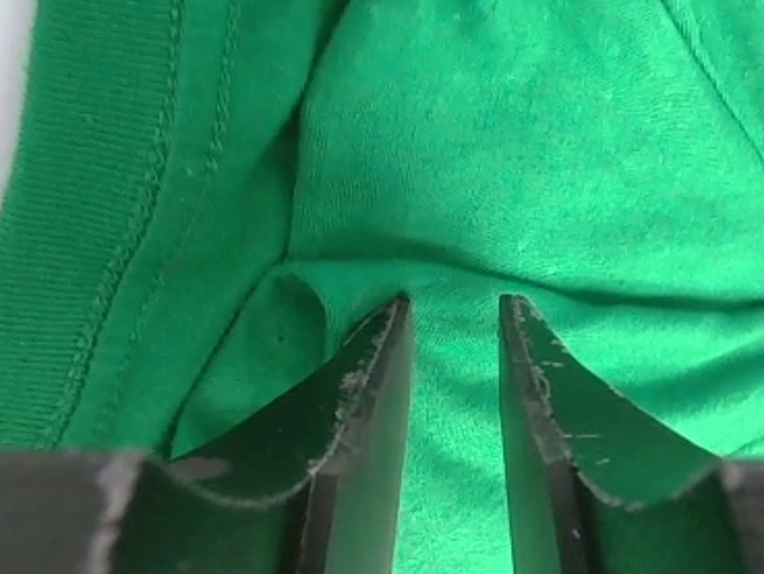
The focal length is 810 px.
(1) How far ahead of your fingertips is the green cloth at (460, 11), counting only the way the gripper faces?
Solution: 22 millimeters
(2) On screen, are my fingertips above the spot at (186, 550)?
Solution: yes
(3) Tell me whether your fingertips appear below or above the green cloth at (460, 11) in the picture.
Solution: below
